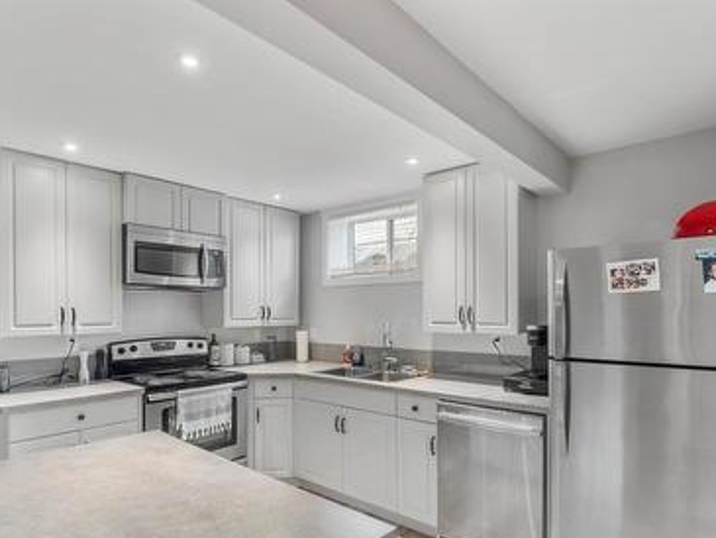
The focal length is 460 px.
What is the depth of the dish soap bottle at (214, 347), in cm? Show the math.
Edges: (214, 332), (215, 367)
Actual size ~ 29.8 cm
Apparent size = sqrt((215 - 214)**2 + (367 - 332)**2) = 35 px
Depth = focal length * actual size / apparent size = 460 * 29.8 / 35 = 391.7 cm
